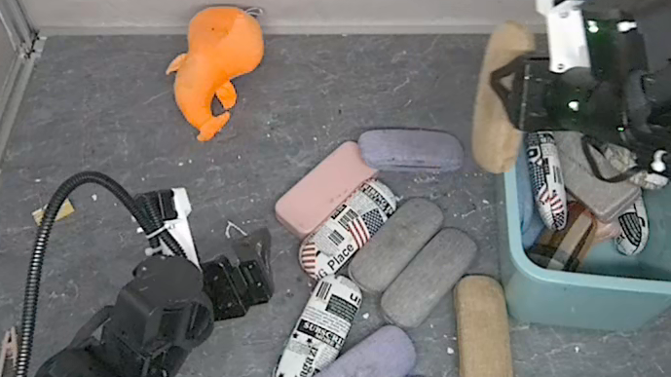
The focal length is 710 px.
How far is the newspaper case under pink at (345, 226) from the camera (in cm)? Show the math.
Edge pixels: (303, 268), (387, 185)
Actual size ≈ 16.4 cm
Size in the image = √((387 - 303)² + (268 - 185)²) = 118 px
Depth = focal length · actual size / size in the image = 710 · 16.4 / 118 = 98.7 cm
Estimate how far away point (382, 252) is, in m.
0.929
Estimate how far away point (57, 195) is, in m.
0.570
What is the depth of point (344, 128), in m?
1.107
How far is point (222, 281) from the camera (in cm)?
69.0
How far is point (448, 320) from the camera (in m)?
0.903
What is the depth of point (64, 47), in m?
1.216
